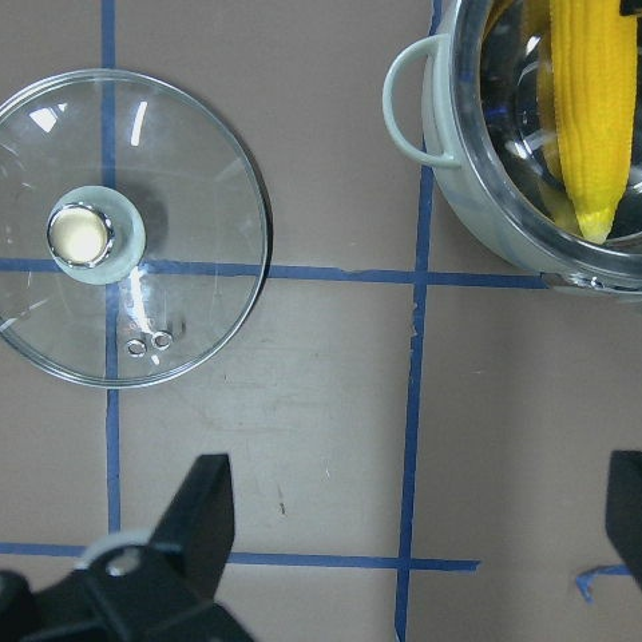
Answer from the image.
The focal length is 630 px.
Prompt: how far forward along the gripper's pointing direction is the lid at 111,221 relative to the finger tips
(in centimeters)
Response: approx. 28.4 centimeters

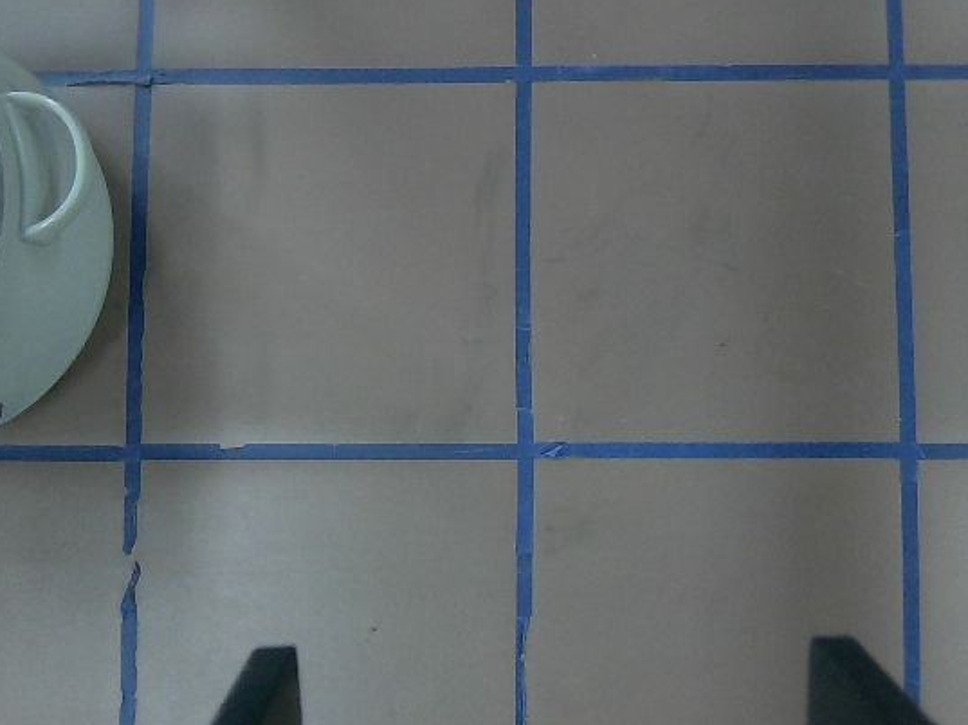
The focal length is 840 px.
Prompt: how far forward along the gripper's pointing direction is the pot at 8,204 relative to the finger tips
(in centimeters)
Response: approx. 24.7 centimeters

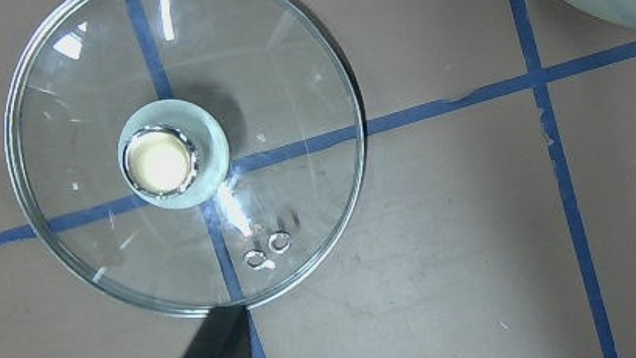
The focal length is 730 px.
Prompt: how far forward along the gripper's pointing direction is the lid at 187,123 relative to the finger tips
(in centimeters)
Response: approx. 28.6 centimeters

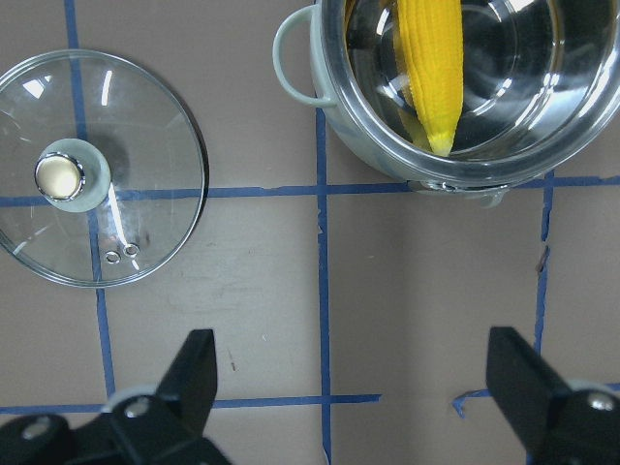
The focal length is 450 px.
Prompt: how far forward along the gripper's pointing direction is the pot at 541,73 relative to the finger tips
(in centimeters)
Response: approx. 26.7 centimeters

